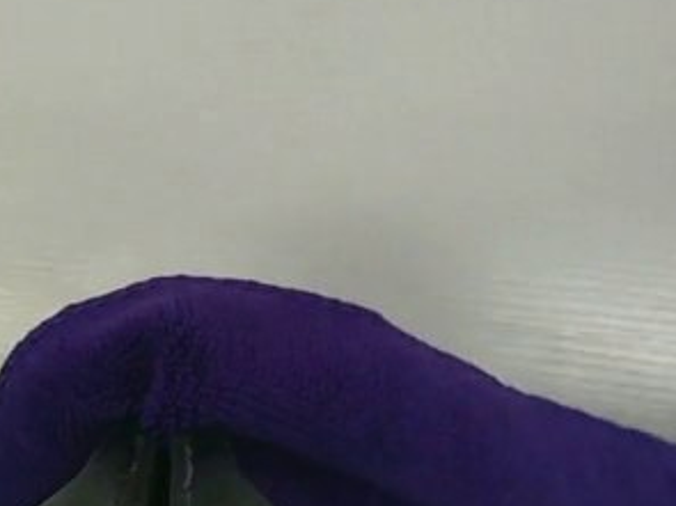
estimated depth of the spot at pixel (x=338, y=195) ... 37 cm
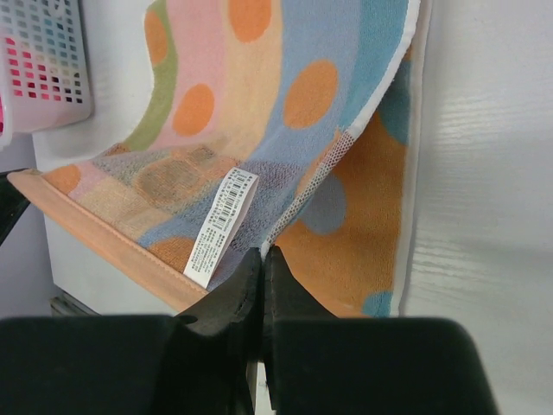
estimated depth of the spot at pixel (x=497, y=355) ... 18 cm
